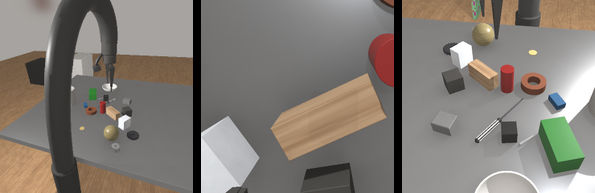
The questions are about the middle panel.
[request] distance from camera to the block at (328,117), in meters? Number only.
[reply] 0.220
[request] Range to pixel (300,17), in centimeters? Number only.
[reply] 24.7
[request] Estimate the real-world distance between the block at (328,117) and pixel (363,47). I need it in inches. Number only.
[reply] 2.7
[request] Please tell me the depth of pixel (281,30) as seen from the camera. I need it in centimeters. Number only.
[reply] 25.2
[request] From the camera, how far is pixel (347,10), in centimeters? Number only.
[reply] 24.0
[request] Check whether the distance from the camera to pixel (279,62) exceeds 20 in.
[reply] no
